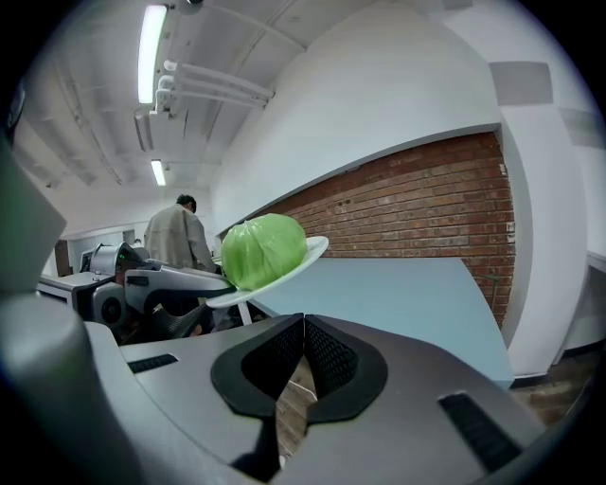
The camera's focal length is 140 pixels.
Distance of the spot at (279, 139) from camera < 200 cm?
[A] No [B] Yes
B
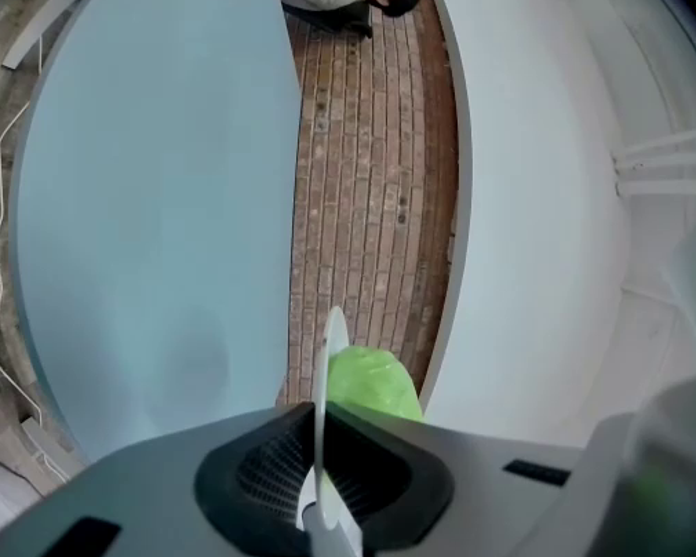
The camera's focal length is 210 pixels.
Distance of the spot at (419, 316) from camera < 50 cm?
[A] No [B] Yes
A
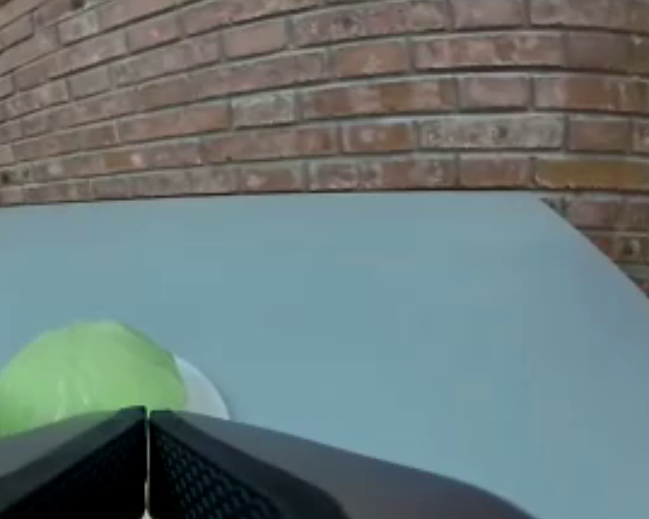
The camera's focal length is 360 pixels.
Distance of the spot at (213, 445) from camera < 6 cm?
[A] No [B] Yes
A
